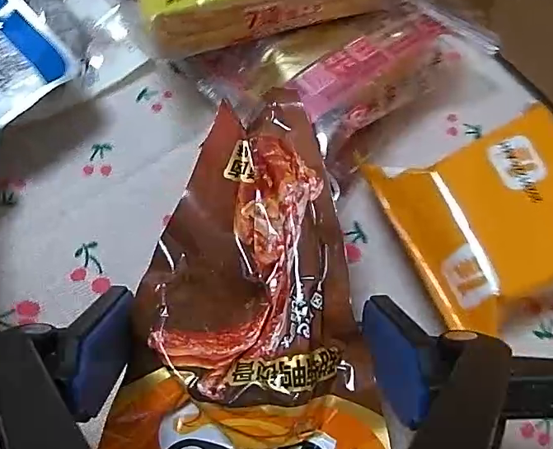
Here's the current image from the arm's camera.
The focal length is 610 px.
Which is closest to the camera between the spot at (77,157) and the spot at (169,282)? Reply in plain English.
The spot at (169,282) is in front.
Find the depth of the spot at (66,377). Roughly is fine. Reply in plain English.
The camera is 95 mm from the spot at (66,377).
Which is the more faraway one, the spot at (507,109) or the spot at (219,264)? Reply in plain English.
I think the spot at (507,109).
